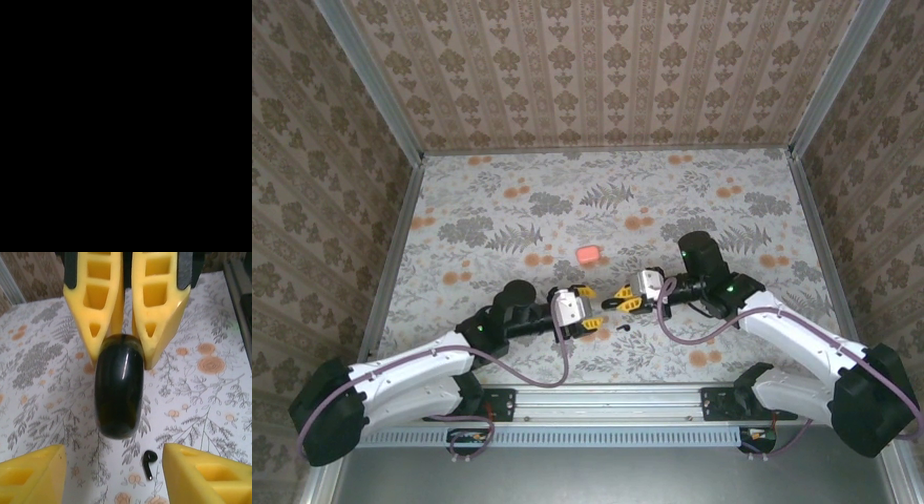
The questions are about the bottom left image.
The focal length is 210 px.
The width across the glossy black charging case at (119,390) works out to 2.0cm.
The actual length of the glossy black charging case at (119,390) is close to 4.6cm.
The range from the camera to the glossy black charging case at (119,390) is 7.9cm.
